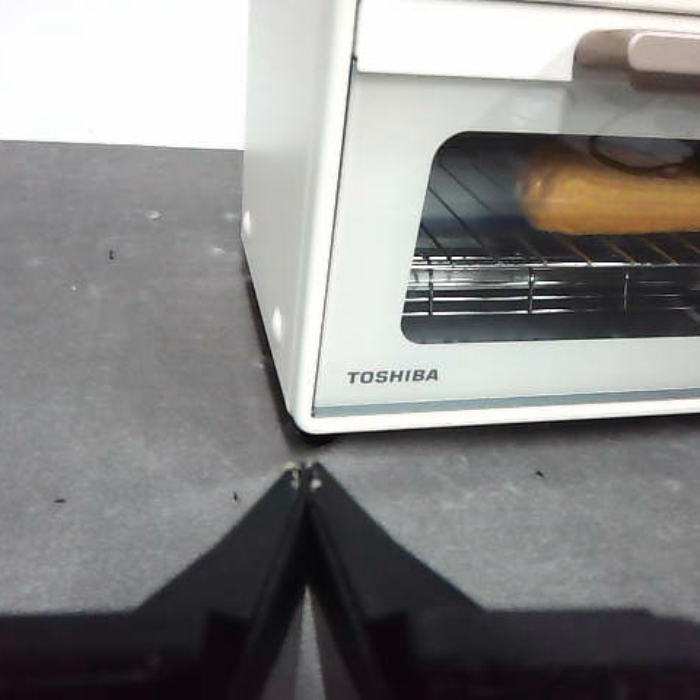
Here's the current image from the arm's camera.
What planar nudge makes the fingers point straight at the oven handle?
right: 0.109 m, up: 0.083 m
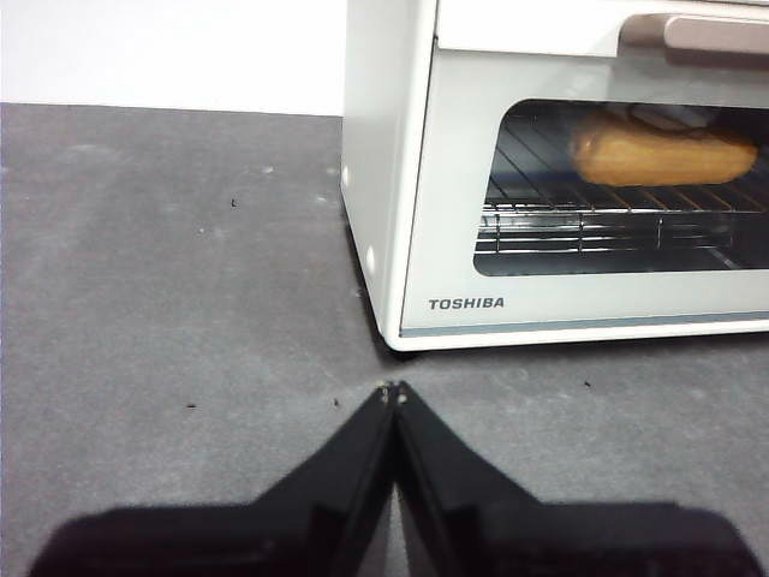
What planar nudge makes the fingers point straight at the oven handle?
right: 0.110 m, up: 0.085 m
